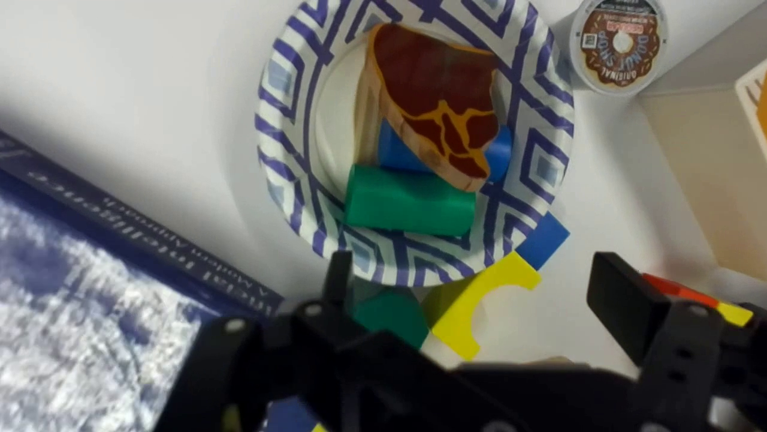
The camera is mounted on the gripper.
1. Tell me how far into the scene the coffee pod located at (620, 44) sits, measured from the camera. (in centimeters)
20.5 cm
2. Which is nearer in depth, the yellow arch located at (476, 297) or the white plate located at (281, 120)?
The white plate
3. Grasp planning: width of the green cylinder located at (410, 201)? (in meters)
0.031 m
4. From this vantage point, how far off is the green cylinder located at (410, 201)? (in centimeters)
21.6 cm
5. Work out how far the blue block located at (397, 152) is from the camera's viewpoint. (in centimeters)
21.4 cm
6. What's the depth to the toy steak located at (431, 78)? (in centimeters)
20.8 cm
